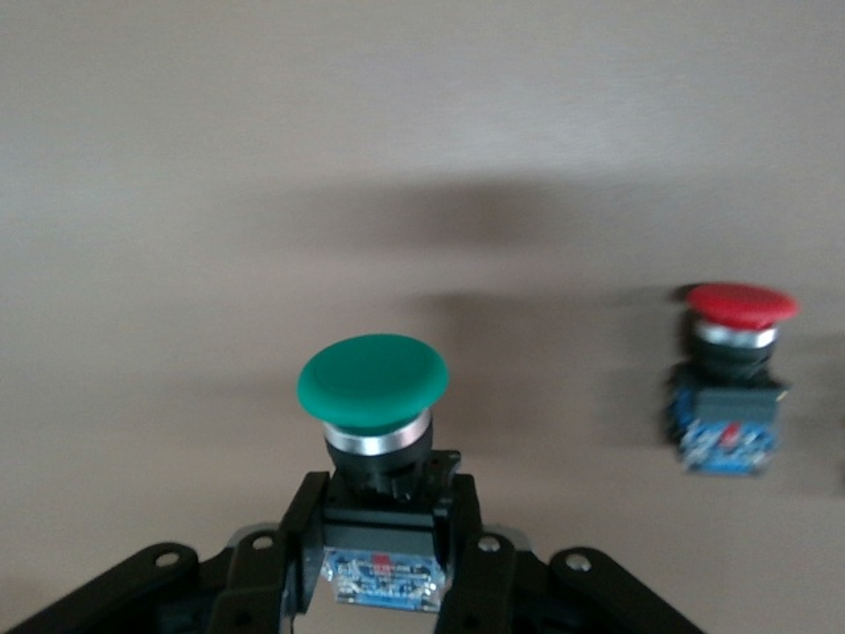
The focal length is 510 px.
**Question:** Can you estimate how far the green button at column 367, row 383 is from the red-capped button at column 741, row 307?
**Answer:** Close to 0.154 metres.

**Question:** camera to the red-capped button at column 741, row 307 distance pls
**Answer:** Approximately 0.195 metres.

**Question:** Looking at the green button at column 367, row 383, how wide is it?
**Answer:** About 0.037 metres, judging by the image.

